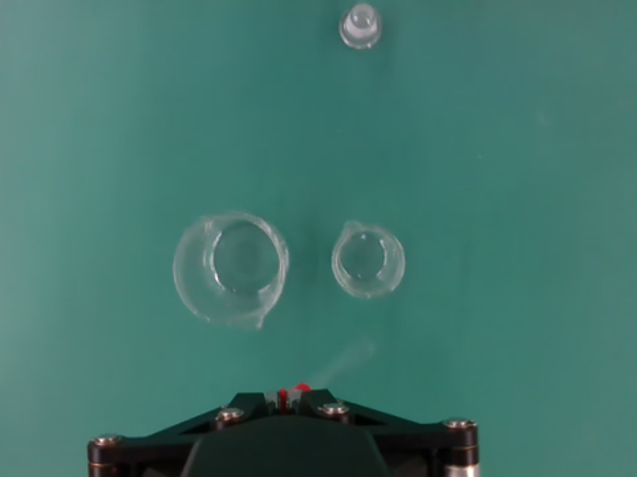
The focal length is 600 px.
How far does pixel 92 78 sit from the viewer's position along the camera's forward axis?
0.561 meters

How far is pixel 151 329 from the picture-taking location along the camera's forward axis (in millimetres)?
568

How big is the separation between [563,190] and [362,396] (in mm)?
263

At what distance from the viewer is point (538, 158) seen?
1.819 ft

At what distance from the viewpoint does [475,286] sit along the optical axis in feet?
1.834

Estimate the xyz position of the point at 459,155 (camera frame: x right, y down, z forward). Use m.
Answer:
(0.129, -0.076, 0.556)

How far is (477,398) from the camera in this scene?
562mm

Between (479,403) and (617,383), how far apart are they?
0.408 feet

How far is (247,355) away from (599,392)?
0.324 metres

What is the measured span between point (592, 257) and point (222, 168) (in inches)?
13.68

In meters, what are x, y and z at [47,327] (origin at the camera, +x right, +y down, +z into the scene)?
(-0.263, 0.087, 0.570)

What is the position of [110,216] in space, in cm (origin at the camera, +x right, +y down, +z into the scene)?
(-19.8, -2.1, 56.5)

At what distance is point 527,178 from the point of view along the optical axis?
1.821ft

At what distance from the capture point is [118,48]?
1.836 feet

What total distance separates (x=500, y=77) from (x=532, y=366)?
0.868 ft

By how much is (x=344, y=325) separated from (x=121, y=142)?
0.895 feet

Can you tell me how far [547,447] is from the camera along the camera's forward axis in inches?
22.14

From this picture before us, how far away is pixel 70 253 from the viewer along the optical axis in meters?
0.567
